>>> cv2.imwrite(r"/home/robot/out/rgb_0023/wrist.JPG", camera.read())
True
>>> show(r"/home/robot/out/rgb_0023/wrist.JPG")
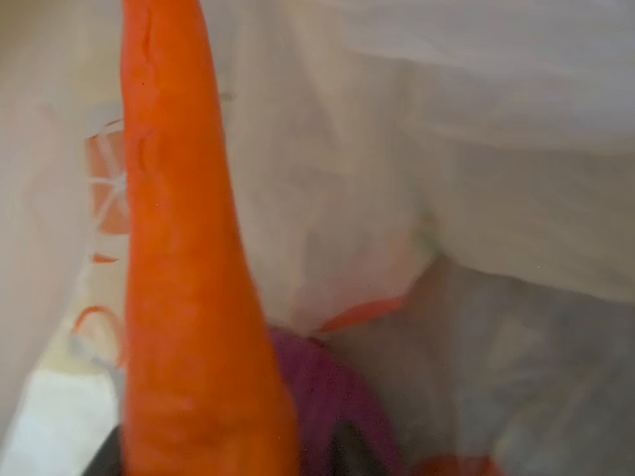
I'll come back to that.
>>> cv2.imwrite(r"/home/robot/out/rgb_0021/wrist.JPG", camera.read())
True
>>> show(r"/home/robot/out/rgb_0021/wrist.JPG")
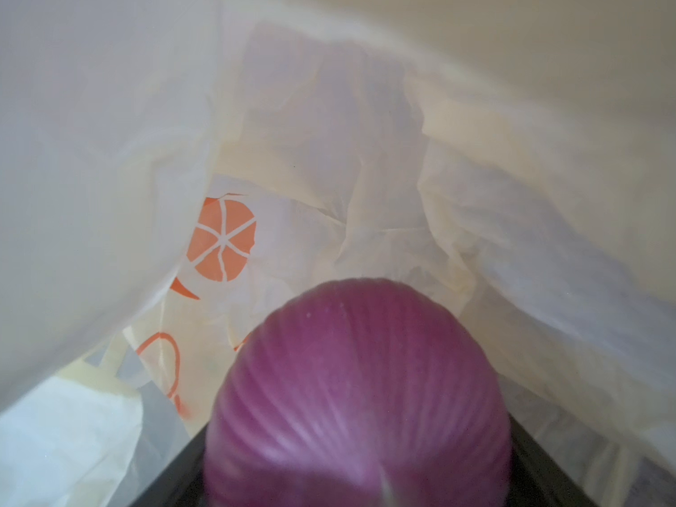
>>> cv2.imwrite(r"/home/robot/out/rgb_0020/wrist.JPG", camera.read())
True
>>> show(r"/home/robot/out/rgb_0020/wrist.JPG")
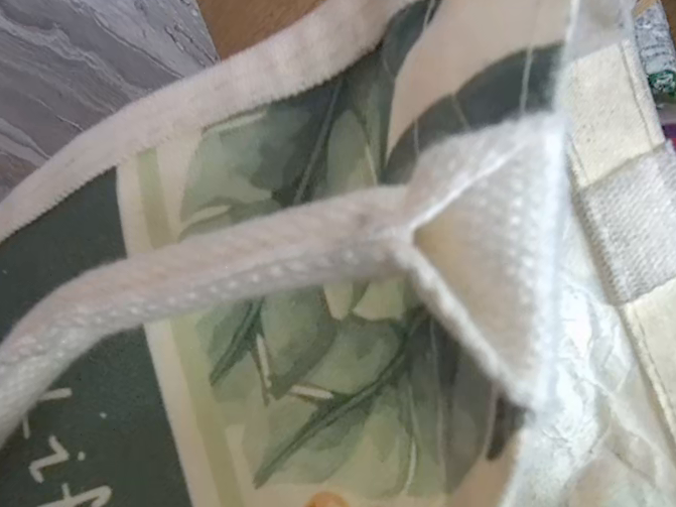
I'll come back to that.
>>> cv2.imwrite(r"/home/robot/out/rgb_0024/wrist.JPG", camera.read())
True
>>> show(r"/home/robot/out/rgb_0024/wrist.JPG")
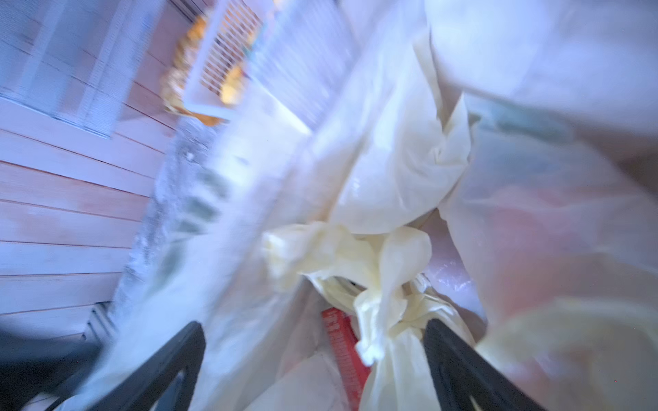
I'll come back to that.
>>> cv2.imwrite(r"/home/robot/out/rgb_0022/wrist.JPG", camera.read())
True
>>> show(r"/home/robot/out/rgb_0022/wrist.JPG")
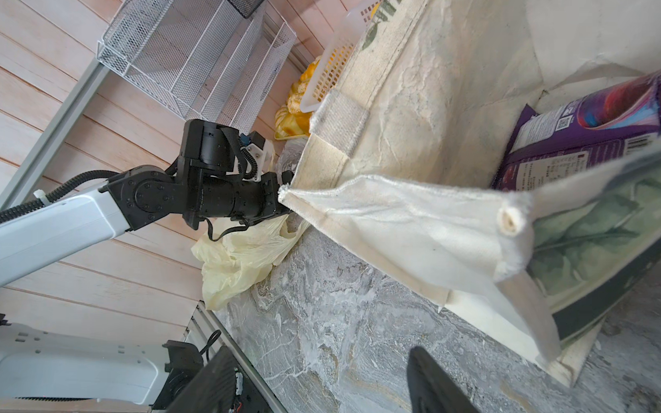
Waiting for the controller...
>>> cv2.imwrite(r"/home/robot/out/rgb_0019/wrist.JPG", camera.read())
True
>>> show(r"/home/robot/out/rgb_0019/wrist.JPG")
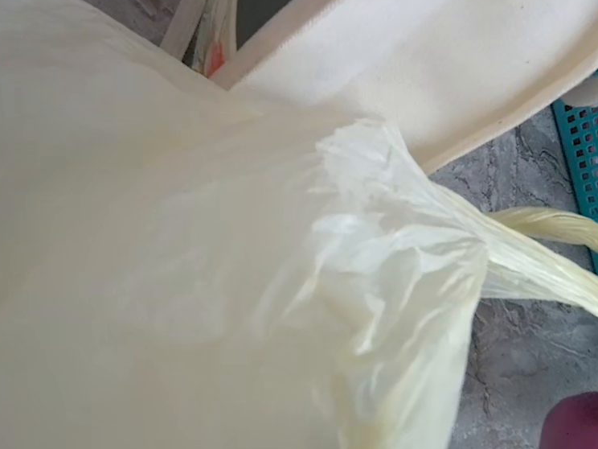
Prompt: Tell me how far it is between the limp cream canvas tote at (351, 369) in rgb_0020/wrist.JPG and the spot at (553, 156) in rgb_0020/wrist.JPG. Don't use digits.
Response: two inches

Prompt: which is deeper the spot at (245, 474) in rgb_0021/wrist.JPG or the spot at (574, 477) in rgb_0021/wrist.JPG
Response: the spot at (574, 477) in rgb_0021/wrist.JPG

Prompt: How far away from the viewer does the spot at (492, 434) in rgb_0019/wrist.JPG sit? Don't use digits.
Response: fifteen inches

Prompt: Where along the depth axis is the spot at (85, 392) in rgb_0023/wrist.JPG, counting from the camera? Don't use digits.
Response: six inches

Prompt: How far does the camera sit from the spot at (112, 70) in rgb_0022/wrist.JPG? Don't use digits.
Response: twenty-one inches

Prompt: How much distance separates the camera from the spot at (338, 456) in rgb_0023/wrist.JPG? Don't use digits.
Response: three inches

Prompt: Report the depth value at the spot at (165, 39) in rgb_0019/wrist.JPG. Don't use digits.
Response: eleven inches

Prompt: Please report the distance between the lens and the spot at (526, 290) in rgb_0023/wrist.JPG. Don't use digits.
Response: five inches

